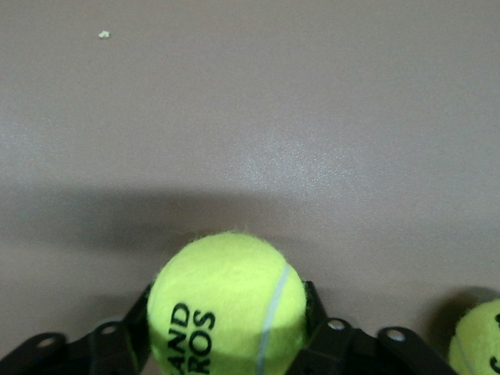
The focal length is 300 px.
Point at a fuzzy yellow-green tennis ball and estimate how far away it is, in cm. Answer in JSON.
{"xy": [226, 302], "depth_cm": 11.0}
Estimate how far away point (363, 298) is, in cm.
16.3
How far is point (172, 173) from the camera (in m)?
0.161
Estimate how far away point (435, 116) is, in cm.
17.0
